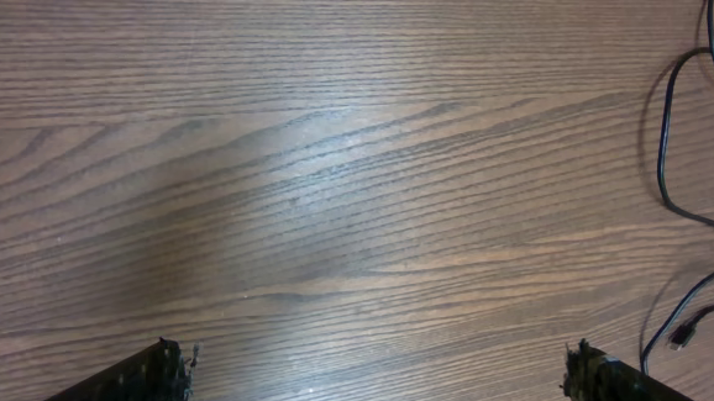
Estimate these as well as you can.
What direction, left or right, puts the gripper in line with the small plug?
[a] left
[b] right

[b]

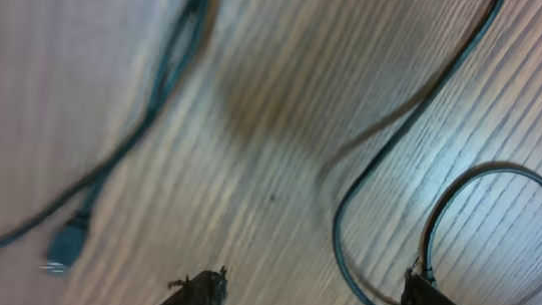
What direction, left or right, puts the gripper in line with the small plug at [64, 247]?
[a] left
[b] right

[a]

